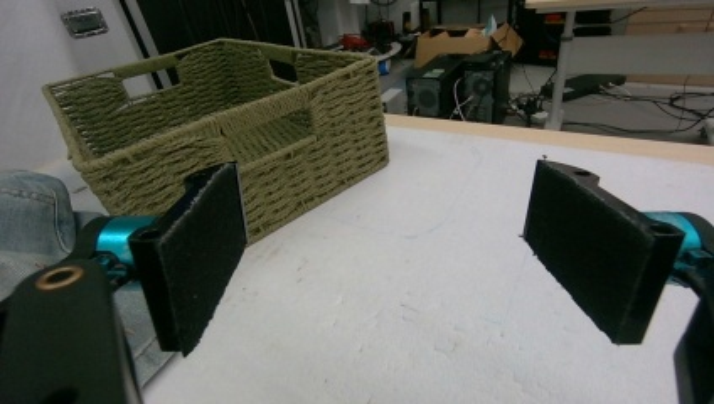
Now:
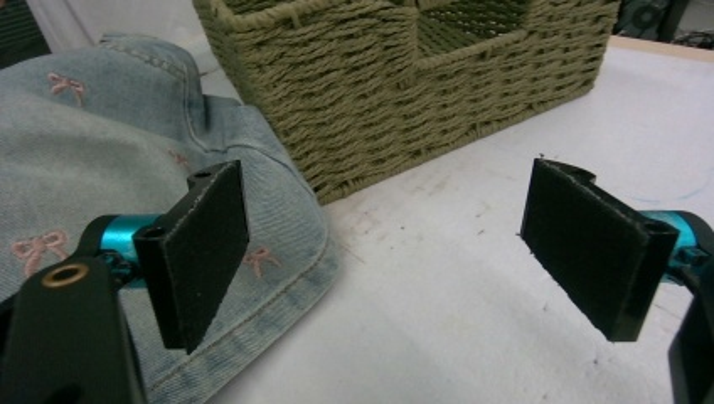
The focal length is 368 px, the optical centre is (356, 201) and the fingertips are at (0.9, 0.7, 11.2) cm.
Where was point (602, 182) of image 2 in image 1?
[383, 228]
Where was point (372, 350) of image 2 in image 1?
[213, 382]
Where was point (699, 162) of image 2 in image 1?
[444, 205]
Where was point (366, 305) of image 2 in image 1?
[210, 351]
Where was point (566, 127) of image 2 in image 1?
[369, 192]
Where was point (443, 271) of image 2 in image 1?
[269, 314]
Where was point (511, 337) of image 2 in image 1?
[309, 349]
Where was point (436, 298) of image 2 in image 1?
[262, 333]
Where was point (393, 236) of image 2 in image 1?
[236, 296]
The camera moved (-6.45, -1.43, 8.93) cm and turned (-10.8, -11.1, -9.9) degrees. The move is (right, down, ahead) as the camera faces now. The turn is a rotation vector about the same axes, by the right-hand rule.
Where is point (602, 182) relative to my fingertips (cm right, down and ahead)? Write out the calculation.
Same point in image 1: (383, 228)
Lens distortion: small
Without the rotation = (383, 228) rotated by (10.8, 11.1, 9.9) degrees = (457, 169)
Shift in x = 457 − 602 = -145 px
Pixels from centre = 457 − 356 = 101 px
Depth = (focal length × move right − pixels from centre × move ahead) ÷ shift = (368 × (-6.45) − 101 × 8.93) ÷ (-145) = (-2373.6 − 901.93) ÷ (-145) = -3275.53 ÷ (-145) = 22.6 cm
Right of the camera = (x − centre x) × depth ÷ focal length = (602 − 356) × 22.6 ÷ 368 = 15.1 cm
Down from the camera = (y − centre y) × depth ÷ focal length = (182 − 201) × 22.6 ÷ 368 = -1.2 cm
Offset = (right, down, depth) − fingertips = (15.1, -1.2, 22.6) − (0.9, 0.7, 11.2) = (14.2, -1.9, 11.4) cm
Between the fingers? no
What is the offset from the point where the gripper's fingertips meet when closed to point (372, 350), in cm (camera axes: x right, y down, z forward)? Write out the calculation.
Same point in image 1: (213, 382)
Lens distortion: small
Without the rotation = (213, 382) rotated by (10.8, 11.1, 9.9) degrees = (277, 277)
Shift in x = 277 − 372 = -95 px
Pixels from centre = 277 − 356 = -79 px
Depth = (focal length × move right − pixels from centre × move ahead) ÷ shift = (368 × (-6.45) − (-79) × 8.93) ÷ (-95) = (-2373.6 − (-705.47)) ÷ (-95) = -1668.13 ÷ (-95) = 17.6 cm
Right of the camera = (x − centre x) × depth ÷ focal length = (372 − 356) × 17.6 ÷ 368 = 0.8 cm
Down from the camera = (y − centre y) × depth ÷ focal length = (350 − 201) × 17.6 ÷ 368 = 7.1 cm
Offset = (right, down, depth) − fingertips = (0.8, 7.1, 17.6) − (0.9, 0.7, 11.2) = (-0.1, 6.4, 6.4) cm
Between the fingers? no
